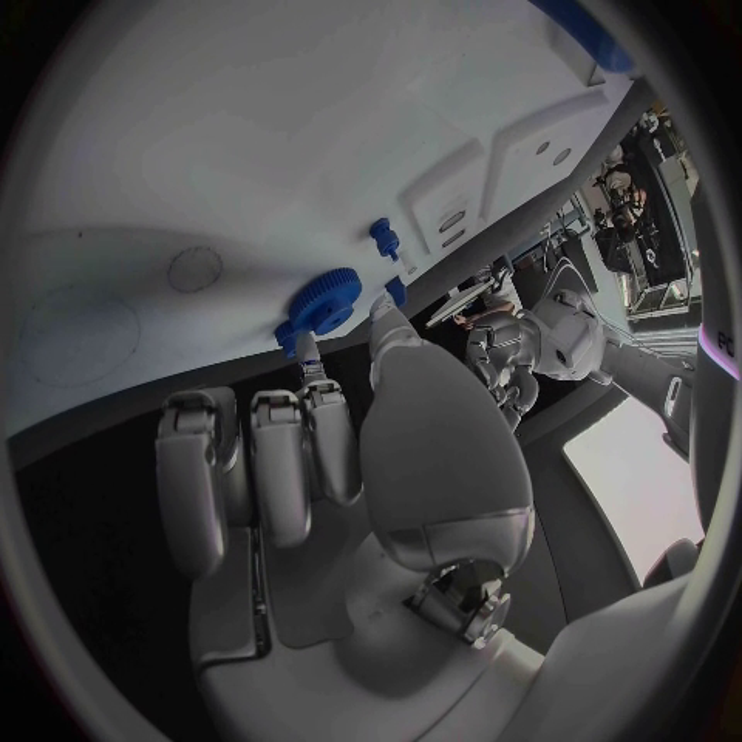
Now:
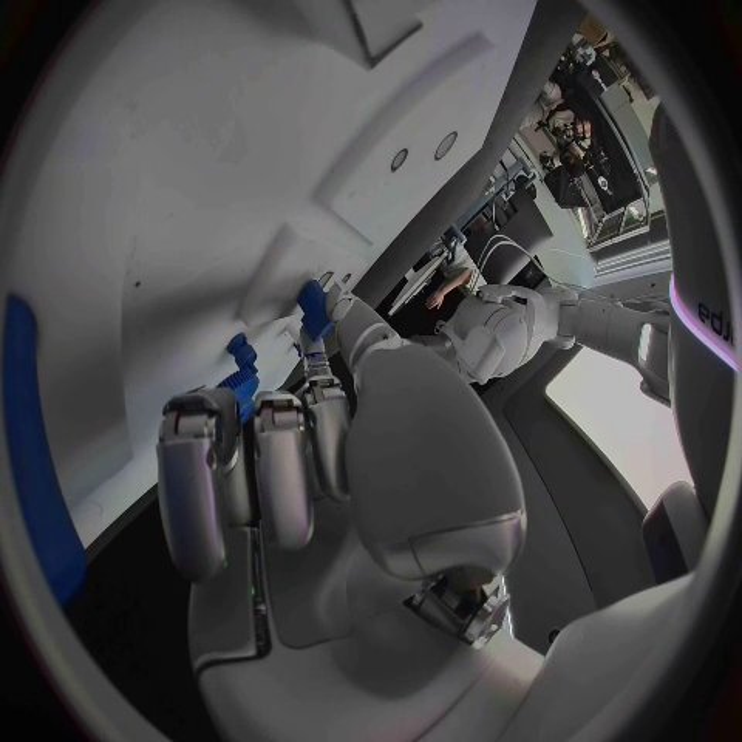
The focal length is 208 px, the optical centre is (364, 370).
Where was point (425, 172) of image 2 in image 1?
[543, 171]
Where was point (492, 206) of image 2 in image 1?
[544, 247]
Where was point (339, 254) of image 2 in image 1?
[475, 203]
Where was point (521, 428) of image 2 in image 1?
[532, 478]
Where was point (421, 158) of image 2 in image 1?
[549, 157]
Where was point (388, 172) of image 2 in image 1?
[533, 154]
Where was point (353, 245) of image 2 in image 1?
[480, 204]
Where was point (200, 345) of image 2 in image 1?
[373, 192]
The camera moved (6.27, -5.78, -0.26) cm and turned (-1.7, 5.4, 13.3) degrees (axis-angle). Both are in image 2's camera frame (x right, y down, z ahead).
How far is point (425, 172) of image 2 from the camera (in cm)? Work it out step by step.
Match in image 1: (543, 171)
Lens distortion: too large to triangulate
Depth ~ 11.9 cm
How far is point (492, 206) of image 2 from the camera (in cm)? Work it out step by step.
Match in image 1: (544, 247)
Lens distortion: too large to triangulate
Depth ~ 98.8 cm
